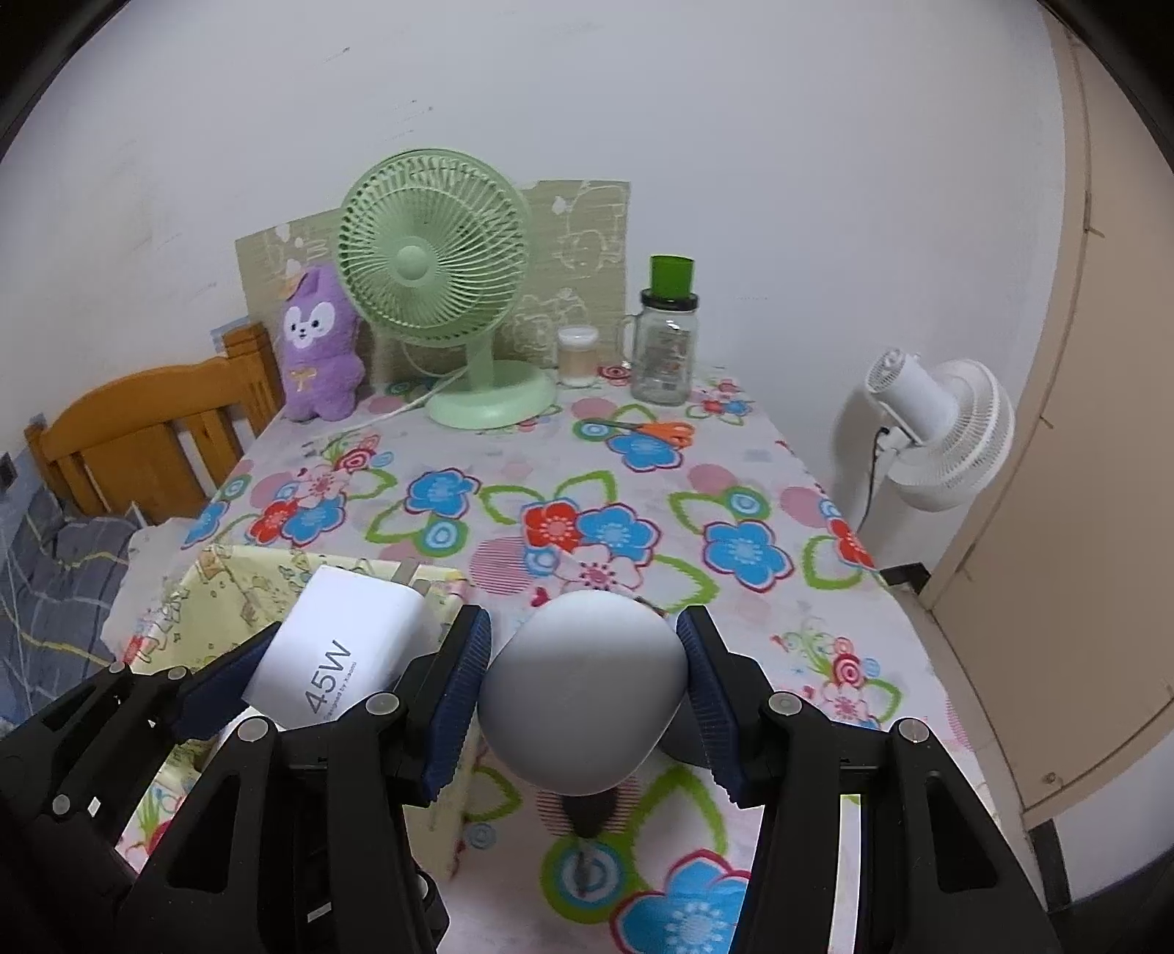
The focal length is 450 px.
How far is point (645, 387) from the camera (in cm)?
55.9
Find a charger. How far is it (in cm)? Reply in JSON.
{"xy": [338, 654], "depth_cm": 10.9}
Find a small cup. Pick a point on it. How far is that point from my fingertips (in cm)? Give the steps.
Where the fingertips would meet: pixel (587, 627), depth ~ 12.9 cm
Small cup: pixel (578, 357), depth ~ 58.4 cm
Ahead = object depth - fingertip depth = 58.4 - 12.9 = 45.5 cm
Right of the fingertips ~ -0.7 cm
Down from the fingertips ~ -23.1 cm
Distance = sqrt(ahead**2 + right**2 + down**2) = sqrt(45.5**2 + (-0.7)**2 + (-23.1)**2) = 51.0 cm
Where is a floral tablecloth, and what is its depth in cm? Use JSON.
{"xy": [661, 470], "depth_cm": 45.4}
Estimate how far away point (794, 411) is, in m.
0.756
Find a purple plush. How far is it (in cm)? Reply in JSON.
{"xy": [320, 346], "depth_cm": 49.9}
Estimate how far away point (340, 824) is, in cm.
4.6
